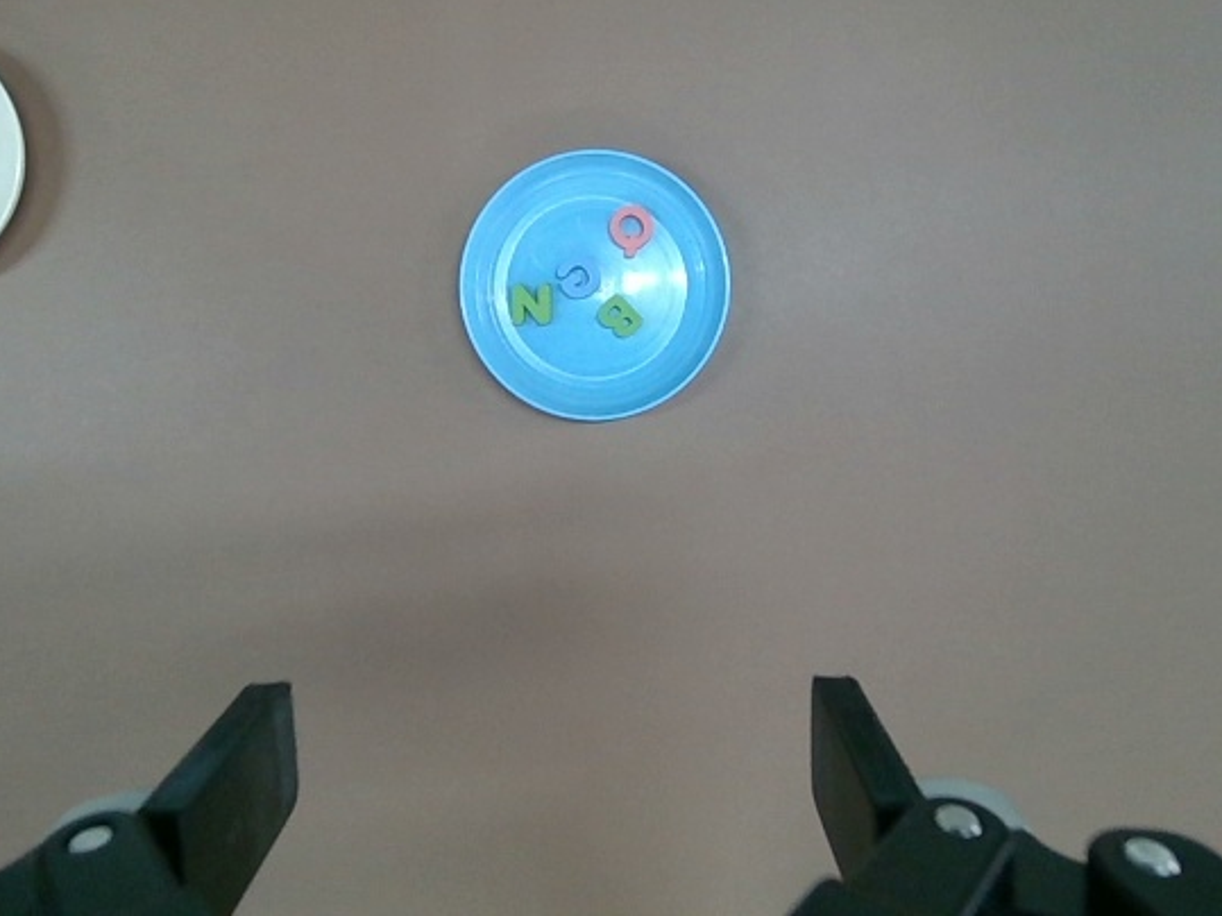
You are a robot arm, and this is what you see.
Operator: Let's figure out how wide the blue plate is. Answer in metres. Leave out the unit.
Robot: 0.197
